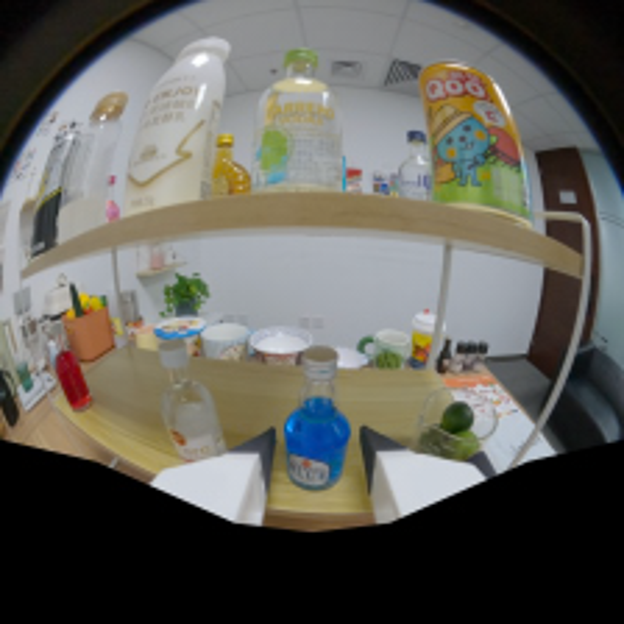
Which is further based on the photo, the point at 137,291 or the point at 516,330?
the point at 516,330

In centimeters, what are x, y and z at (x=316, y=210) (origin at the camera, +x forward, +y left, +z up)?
(6.7, -0.1, 3.0)

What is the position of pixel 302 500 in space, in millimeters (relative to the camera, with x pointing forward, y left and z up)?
(125, 7, -123)

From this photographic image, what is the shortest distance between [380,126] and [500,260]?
5.334ft

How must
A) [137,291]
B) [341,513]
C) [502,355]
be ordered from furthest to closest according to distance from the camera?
[502,355] > [137,291] > [341,513]

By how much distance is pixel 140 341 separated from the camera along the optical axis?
1.794ft

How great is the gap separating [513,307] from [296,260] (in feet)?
7.352

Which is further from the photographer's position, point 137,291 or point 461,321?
point 461,321

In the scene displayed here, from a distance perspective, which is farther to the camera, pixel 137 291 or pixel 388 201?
pixel 137 291

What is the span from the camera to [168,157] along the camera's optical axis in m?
0.080

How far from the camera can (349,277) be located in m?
1.905

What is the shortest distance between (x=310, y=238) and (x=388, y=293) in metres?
0.771

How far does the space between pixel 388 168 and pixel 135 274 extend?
1.956m

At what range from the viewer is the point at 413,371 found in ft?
0.949

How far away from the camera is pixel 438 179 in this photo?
86mm

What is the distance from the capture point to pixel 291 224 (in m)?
0.069

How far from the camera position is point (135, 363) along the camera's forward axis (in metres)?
0.275

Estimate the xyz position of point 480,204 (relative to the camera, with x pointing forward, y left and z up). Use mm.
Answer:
(70, -65, 42)

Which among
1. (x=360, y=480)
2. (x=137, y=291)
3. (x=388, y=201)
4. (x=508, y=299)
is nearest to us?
(x=388, y=201)

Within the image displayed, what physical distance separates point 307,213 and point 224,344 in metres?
0.503

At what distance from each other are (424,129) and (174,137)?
2.323 metres

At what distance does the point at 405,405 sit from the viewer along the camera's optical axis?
0.225 metres

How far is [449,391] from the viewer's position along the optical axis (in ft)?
0.541
